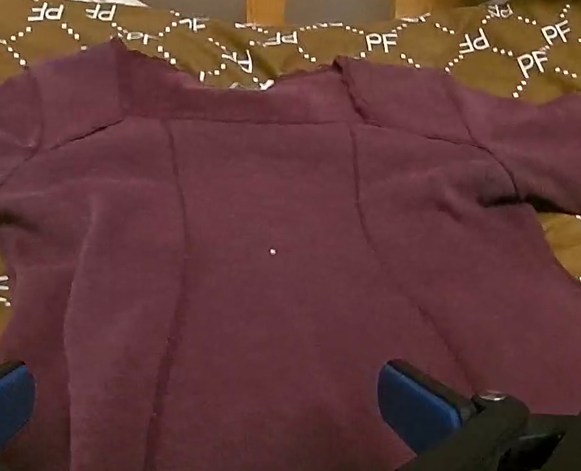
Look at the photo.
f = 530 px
Query: In terms of distance from the camera, does point x=22, y=347 exceed point x=314, y=141? Answer in JSON.
Result: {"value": false}
Query: please estimate depth for point x=83, y=136
[centimetres] Answer in JSON.
Result: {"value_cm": 36.0}
Query: Where along the depth axis is point x=458, y=406, counting from the camera? [centimetres] Answer in JSON.
Result: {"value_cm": 10.2}
Query: Taking point x=153, y=218 as the reference, how far behind it is point x=257, y=155 in depth? [centimetres] Answer in JSON.
Result: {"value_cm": 7.9}
Query: Determine whether point x=248, y=74 is positioned at a distance of less than 100 centimeters from the camera. Answer in JSON.
Result: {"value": true}
Query: Estimate, in the real 3D scene, the distance from point x=153, y=218 to point x=83, y=136. [centimetres] Answer in JSON.
Result: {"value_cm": 11.3}
